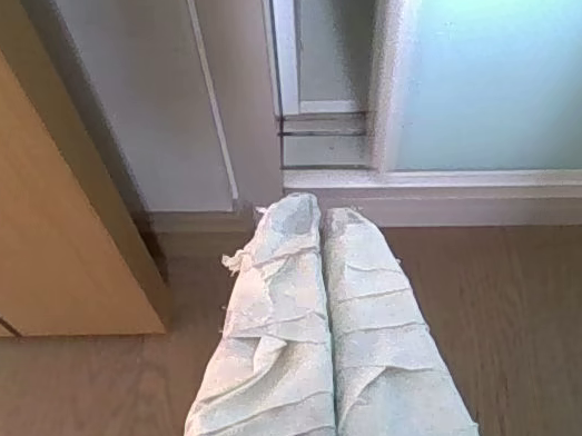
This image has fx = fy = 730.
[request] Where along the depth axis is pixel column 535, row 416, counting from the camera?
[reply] About 695 mm
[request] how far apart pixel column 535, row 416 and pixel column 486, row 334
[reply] About 90 mm
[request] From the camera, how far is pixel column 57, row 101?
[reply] About 416 mm
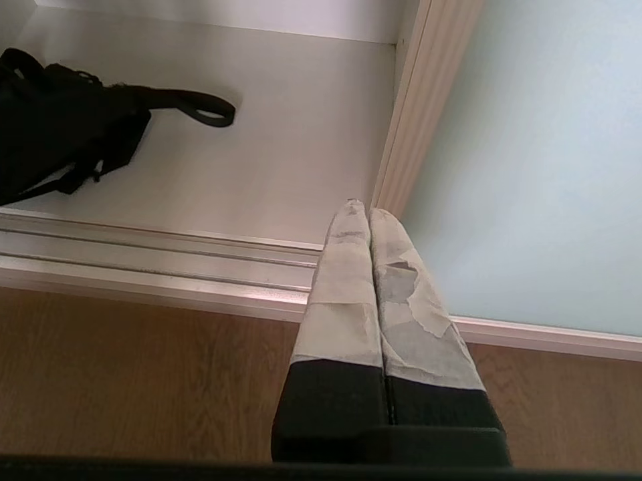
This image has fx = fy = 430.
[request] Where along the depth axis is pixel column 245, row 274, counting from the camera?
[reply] About 663 mm
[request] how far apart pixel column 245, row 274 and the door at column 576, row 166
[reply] About 486 mm
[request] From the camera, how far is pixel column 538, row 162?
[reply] About 287 mm
